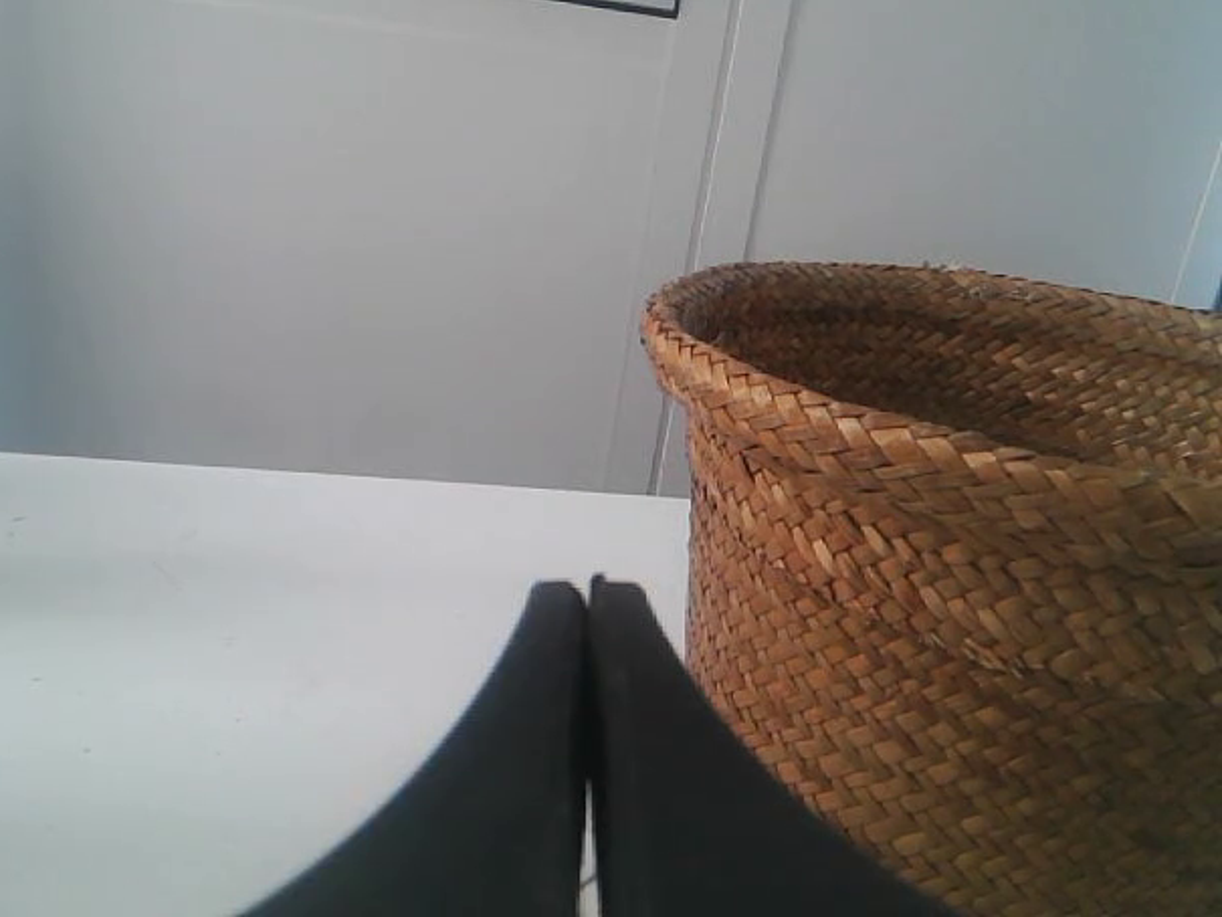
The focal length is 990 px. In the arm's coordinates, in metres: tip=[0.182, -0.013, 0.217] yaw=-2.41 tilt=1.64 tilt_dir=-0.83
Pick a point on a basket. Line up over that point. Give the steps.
Basket: at (940, 556)
Where the gripper would land: below the picture
Gap right in the picture ≈ 0.092 m
Gap up in the picture ≈ 0.113 m
Picture right, in the arm's axes = (cos(yaw), sin(yaw)) = (cos(-2.41), sin(-2.41)) = (-0.744, -0.668)
Picture up, in the arm's axes = (-sin(yaw), cos(yaw)) = (0.668, -0.744)
Move = gap right * picture right + gap up * picture up = 0.092 * (-0.744, -0.668) + 0.113 * (0.668, -0.744) = (0.007, -0.146) m
Target = tip + move = (0.182, -0.013) + (0.007, -0.146) = (0.189, -0.159) m
Distance to move = sqrt(0.007^2 + (-0.146)^2) = 0.146 m
Already lined up (within 0.02 m)? 0.146 >= 0.02, so no
